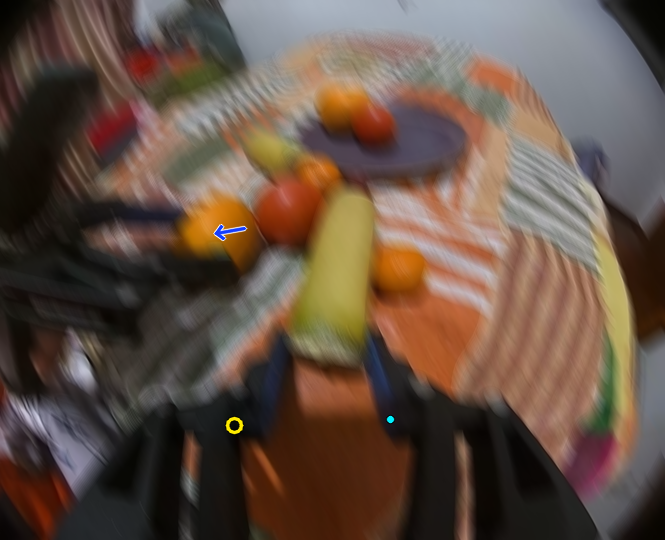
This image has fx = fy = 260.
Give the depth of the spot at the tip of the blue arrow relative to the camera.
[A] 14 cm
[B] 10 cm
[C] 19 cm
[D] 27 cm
A
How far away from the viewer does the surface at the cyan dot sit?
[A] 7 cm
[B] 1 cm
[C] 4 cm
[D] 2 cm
A
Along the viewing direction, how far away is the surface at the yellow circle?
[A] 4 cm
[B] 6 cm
B
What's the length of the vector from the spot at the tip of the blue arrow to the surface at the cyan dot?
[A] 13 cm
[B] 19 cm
A
